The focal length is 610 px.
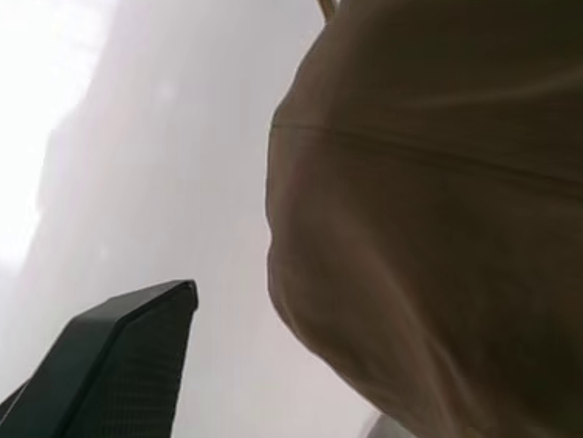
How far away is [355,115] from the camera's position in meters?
0.175

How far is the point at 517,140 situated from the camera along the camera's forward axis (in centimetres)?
15.5

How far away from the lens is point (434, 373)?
16.3cm

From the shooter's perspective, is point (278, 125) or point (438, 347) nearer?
point (438, 347)

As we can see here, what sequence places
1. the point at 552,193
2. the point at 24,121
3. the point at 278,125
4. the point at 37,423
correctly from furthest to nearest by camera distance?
the point at 24,121, the point at 278,125, the point at 552,193, the point at 37,423

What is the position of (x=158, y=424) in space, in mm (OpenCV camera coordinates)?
(-19, 29, 87)

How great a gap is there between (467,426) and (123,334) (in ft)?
0.368

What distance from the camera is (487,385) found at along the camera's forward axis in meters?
0.153

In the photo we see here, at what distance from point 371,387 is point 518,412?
0.050 metres

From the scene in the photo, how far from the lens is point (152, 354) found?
85 millimetres

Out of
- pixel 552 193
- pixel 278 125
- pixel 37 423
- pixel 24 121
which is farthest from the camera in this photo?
pixel 24 121

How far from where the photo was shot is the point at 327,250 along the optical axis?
0.570ft

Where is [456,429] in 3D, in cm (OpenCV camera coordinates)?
(4.5, 5.7, 16.0)

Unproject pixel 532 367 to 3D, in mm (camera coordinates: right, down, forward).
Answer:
(61, 38, 149)

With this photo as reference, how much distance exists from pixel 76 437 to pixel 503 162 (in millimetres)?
124

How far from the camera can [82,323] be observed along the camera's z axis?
8.0cm

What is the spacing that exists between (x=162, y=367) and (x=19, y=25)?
75.9cm

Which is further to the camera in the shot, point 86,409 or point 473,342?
point 473,342

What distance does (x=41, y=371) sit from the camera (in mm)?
72

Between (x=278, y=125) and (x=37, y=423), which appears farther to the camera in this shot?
(x=278, y=125)

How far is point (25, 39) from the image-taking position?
747 mm

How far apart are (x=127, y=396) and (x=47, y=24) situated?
760mm

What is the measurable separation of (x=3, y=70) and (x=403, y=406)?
28.10 inches
